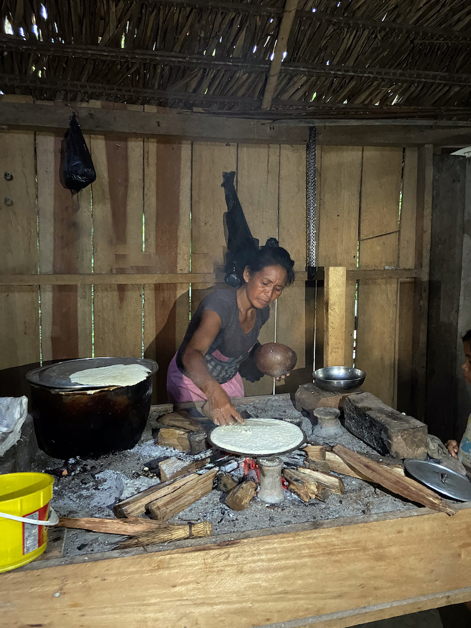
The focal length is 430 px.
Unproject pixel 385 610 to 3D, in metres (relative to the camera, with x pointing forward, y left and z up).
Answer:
(1.61, -0.56, -1.11)

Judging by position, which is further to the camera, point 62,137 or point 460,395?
point 460,395

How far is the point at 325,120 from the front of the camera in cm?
383

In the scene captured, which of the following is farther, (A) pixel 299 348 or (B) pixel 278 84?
(A) pixel 299 348

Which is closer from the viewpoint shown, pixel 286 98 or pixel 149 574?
pixel 149 574

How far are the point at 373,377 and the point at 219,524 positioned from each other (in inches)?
124

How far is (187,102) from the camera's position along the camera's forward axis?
360 cm

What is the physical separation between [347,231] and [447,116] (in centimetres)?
136

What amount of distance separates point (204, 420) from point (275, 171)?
8.14 ft

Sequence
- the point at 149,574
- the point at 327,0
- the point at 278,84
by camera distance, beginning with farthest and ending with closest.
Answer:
the point at 278,84
the point at 327,0
the point at 149,574

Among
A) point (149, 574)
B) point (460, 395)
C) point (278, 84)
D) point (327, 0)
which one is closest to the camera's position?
point (149, 574)

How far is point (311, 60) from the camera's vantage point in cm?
335

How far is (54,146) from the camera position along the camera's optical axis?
3.52m

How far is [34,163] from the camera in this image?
3.51m

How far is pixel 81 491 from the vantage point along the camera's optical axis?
1.87 meters

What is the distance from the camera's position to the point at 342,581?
5.15 ft

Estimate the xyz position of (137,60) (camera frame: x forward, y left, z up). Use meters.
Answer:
(3.12, 0.71, 1.85)

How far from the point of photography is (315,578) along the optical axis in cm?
154

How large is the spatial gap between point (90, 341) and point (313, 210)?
2.33 m

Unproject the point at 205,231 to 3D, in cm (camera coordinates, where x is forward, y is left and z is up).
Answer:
(387, 27, 74)

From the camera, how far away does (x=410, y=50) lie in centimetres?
336

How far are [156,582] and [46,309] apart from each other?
2753mm

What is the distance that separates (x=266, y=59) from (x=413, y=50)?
116 cm
